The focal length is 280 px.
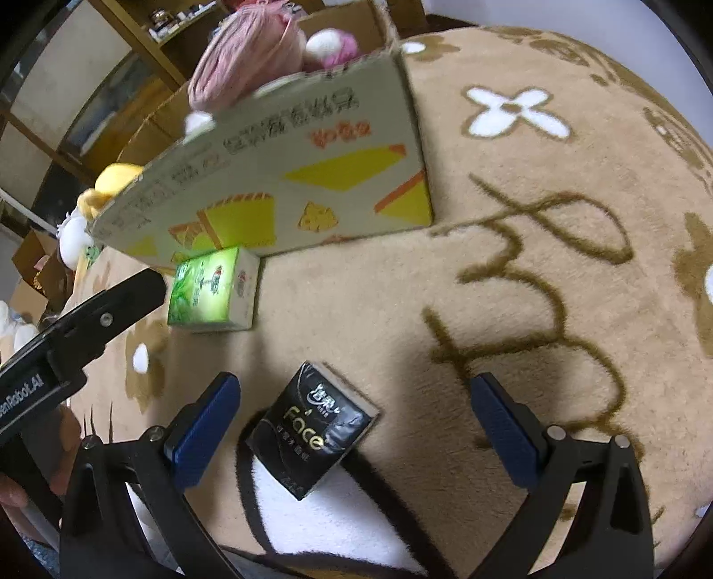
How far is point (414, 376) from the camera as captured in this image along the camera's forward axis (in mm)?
131

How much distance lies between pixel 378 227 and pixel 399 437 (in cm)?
11.2

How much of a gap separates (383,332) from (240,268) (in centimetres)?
9.7

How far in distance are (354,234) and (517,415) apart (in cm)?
12.3

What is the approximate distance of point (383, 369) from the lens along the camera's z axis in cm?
13.7

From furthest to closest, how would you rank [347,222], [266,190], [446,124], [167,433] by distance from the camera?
1. [446,124]
2. [347,222]
3. [266,190]
4. [167,433]

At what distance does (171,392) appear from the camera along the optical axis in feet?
0.608

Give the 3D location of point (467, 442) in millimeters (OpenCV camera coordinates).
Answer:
(54, 72, 112)

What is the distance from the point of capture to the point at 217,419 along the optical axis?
0.083m

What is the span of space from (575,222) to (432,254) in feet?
0.297

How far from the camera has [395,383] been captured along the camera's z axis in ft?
0.435

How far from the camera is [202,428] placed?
0.072 metres

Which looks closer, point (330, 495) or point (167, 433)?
point (167, 433)

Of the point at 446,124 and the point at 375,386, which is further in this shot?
the point at 446,124

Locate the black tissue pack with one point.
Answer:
[312,430]

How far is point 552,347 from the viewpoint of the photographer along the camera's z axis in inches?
4.29

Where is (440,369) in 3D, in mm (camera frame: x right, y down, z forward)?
(42, 36, 127)

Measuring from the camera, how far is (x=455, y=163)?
0.524ft
